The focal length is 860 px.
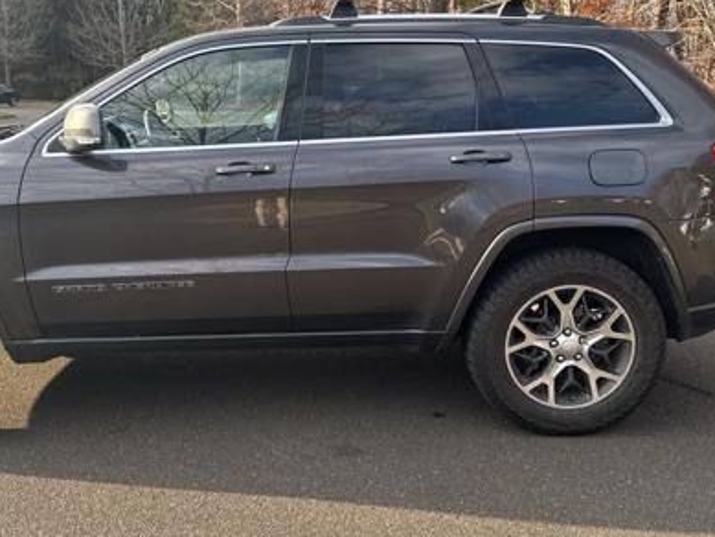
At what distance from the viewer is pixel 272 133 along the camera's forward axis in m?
3.82

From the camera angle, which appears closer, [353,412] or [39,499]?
[39,499]

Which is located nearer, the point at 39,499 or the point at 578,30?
the point at 39,499

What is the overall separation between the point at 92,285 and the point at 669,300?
2.64 m

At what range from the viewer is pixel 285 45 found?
3.89 meters

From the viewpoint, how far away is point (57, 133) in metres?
3.70

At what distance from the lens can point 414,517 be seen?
3.36 m

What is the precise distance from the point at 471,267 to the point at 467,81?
85 centimetres

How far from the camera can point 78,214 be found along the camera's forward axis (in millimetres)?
3670

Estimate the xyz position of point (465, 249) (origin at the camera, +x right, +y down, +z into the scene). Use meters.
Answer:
(0.48, -0.09, 3.88)

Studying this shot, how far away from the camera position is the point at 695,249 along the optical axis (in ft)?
13.2

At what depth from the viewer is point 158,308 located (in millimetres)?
3778

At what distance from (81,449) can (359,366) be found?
5.55ft

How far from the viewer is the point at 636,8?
755 inches

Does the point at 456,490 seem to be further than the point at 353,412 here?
No

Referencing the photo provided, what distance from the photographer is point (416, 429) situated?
4.14 m

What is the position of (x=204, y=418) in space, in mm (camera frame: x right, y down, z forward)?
(-751, 735, 4210)

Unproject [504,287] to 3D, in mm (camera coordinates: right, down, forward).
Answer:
(657, 84, 3945)

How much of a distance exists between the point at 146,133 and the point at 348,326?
1271mm

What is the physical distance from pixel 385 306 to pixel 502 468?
85 cm

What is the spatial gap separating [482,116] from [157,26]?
4578cm
